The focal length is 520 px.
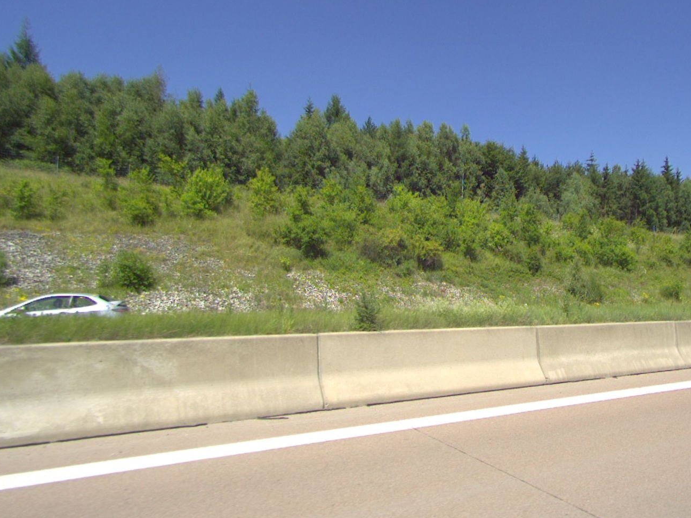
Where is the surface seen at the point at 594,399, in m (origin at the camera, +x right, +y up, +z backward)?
(3.10, -1.69, -6.22)

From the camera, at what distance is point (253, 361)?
5.85m

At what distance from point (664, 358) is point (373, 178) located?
189ft

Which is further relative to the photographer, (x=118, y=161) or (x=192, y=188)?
(x=118, y=161)

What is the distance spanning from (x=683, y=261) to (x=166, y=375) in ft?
214

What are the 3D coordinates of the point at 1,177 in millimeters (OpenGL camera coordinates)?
(-22883, 5183, -37859)

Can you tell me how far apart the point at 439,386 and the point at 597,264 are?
158ft

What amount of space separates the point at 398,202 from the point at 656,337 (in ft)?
133

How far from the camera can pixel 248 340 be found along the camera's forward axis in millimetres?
5833

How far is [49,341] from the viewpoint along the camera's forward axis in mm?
5165

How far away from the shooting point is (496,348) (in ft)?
24.0

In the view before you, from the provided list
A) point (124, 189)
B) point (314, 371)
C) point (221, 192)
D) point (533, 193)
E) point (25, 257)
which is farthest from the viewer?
point (533, 193)

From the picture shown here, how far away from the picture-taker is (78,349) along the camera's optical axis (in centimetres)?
515

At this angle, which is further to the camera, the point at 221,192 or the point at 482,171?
the point at 482,171

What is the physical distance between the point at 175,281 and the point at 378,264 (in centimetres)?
1413

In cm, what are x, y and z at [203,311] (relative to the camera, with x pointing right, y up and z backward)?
(-179, -65, -692)

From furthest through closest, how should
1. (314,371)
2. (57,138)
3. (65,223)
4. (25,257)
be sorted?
(57,138), (65,223), (25,257), (314,371)

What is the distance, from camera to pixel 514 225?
52852 mm

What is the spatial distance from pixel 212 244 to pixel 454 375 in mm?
30544

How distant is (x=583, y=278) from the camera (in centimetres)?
4135

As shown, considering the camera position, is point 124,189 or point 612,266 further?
point 612,266

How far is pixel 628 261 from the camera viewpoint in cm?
4980

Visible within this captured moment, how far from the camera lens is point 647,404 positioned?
234 inches
